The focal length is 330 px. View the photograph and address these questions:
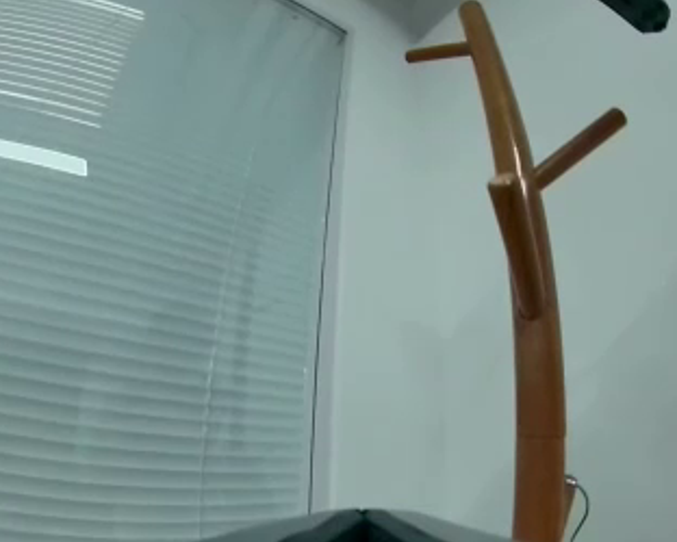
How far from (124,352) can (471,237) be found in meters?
0.657

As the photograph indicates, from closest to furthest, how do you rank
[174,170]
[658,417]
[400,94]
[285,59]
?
[658,417] → [174,170] → [285,59] → [400,94]

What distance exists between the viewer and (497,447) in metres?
0.475

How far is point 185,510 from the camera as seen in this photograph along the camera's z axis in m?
0.320

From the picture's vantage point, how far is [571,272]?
0.486 metres

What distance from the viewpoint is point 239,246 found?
50.1 centimetres

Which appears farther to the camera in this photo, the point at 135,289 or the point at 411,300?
the point at 411,300

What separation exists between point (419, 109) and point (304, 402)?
89.2cm

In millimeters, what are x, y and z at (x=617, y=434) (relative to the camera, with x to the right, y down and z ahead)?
(404, 214, 336)

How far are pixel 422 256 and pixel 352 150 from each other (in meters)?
0.271

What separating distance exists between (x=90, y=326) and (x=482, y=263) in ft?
2.180

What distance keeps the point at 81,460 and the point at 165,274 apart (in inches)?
10.13

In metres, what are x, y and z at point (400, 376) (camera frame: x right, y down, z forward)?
(0.110, 0.185, 0.553)

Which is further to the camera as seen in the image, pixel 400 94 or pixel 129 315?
pixel 400 94

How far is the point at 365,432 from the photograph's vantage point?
0.475m

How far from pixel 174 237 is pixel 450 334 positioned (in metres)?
0.530

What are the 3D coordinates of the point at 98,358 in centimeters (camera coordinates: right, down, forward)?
(-29.0, 9.1, 33.8)

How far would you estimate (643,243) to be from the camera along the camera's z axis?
1.336 ft

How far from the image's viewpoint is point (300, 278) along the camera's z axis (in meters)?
0.534

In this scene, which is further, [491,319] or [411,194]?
[411,194]

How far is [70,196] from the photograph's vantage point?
389 millimetres

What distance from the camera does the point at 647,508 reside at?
256 mm

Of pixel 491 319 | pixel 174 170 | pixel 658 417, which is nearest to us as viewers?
pixel 658 417
